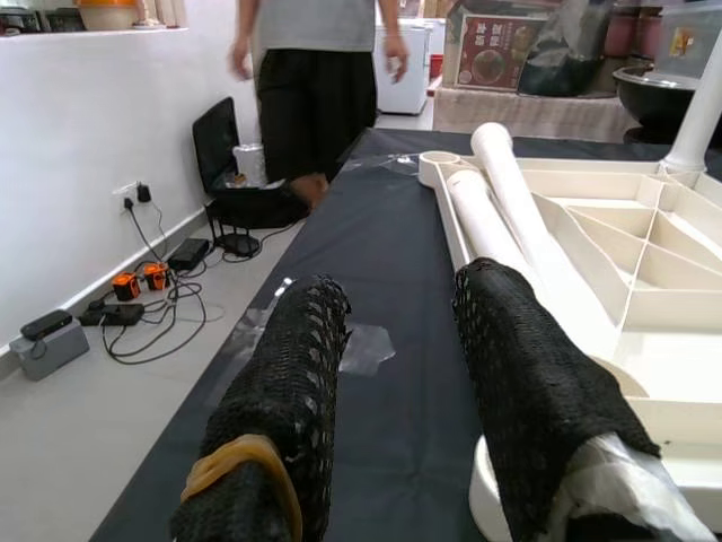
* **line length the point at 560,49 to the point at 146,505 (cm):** 122.5
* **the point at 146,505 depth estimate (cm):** 22.2
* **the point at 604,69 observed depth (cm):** 112.3
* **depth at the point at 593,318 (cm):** 32.0
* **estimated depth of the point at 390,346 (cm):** 32.7
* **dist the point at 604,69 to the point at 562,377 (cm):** 130.0
